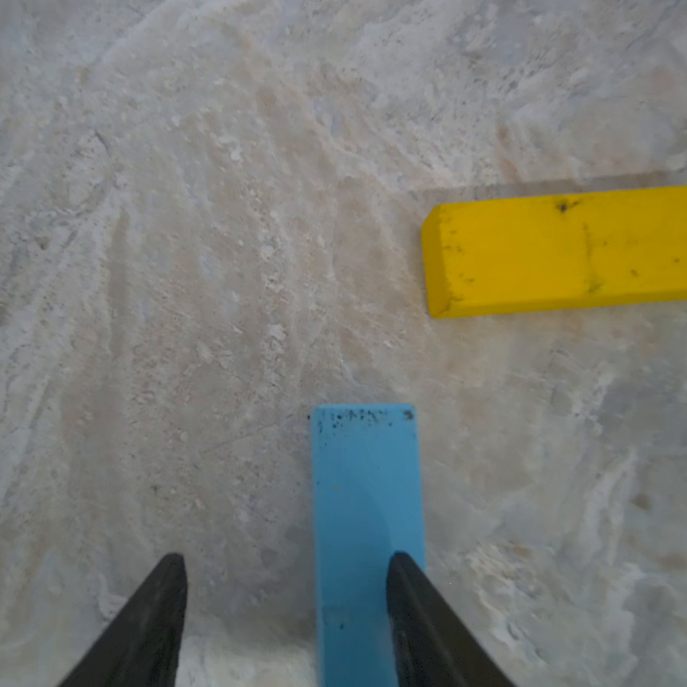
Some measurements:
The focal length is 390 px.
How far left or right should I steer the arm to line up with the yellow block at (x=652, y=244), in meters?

About 0.104 m right.

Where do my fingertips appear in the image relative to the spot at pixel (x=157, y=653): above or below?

In the image, the fingertips are above the spot at pixel (x=157, y=653).

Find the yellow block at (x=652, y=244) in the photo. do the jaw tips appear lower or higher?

In the photo, the jaw tips appear lower than the yellow block at (x=652, y=244).

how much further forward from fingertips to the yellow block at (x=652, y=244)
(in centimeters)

The yellow block at (x=652, y=244) is 4.8 cm ahead.

